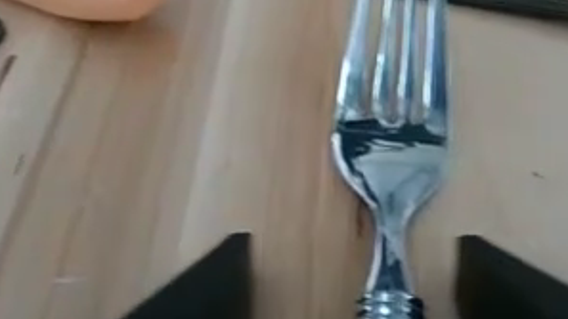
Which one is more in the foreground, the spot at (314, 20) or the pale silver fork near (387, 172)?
pale silver fork near (387, 172)
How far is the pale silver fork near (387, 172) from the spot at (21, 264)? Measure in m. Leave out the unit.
0.061
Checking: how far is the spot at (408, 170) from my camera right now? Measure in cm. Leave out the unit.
10.6
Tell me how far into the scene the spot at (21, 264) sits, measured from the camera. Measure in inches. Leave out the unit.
3.8
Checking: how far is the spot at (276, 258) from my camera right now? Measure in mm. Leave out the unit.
101
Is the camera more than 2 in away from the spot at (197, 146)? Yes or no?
yes
